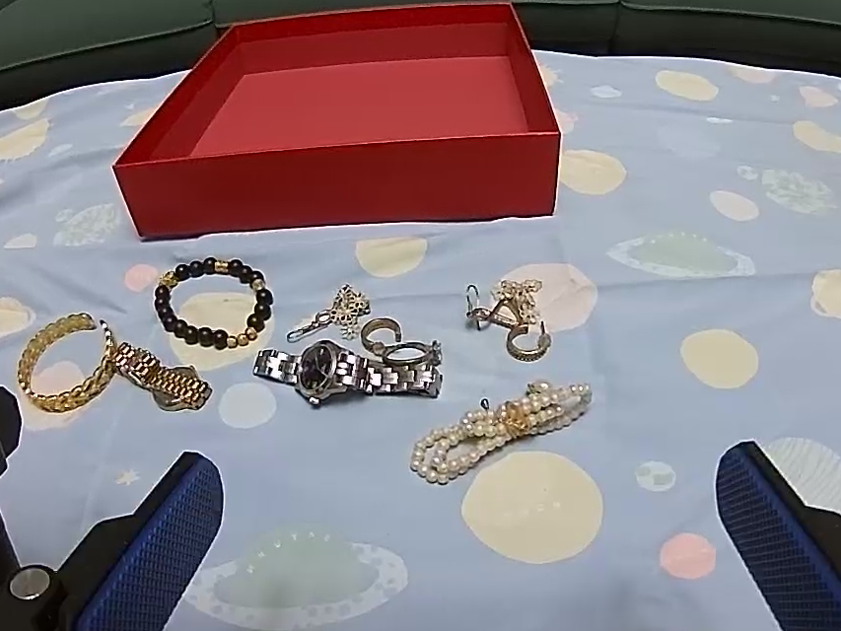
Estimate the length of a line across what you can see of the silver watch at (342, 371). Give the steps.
True span: about 7.4 cm
Endpoints: (263, 377), (439, 364)
Span in pixels = sqrt((439 - 263)^2 + (377 - 364)^2) = 176 px
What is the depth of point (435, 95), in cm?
43.6
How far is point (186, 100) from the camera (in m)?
0.378
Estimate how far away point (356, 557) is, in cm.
18.2
